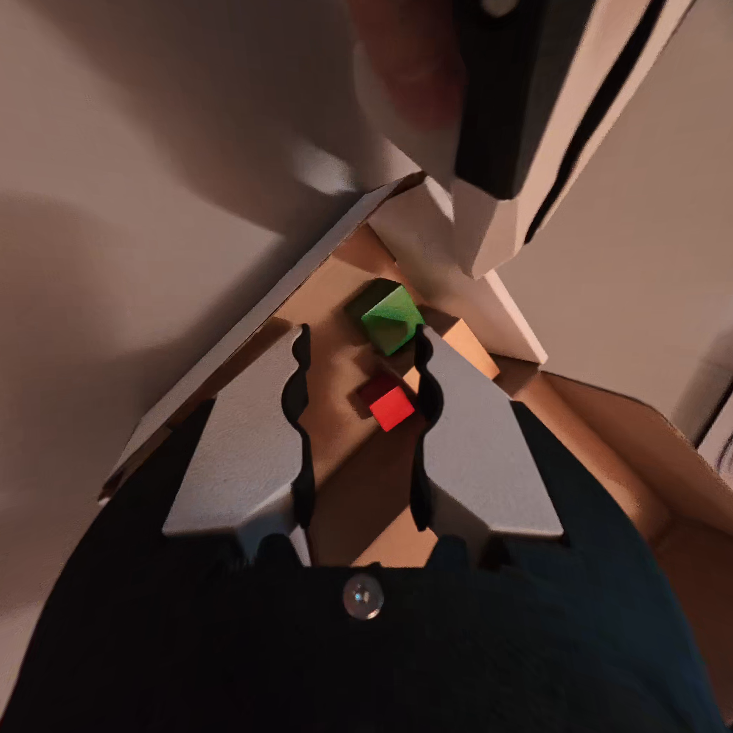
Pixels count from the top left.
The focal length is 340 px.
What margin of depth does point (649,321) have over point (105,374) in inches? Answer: 4.4 inches
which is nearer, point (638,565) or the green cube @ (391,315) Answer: point (638,565)
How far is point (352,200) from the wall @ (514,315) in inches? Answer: 3.6 inches
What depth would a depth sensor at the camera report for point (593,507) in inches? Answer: 2.7 inches
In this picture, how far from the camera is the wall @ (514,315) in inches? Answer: 5.7 inches
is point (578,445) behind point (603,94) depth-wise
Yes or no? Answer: yes
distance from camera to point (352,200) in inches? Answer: 6.3 inches
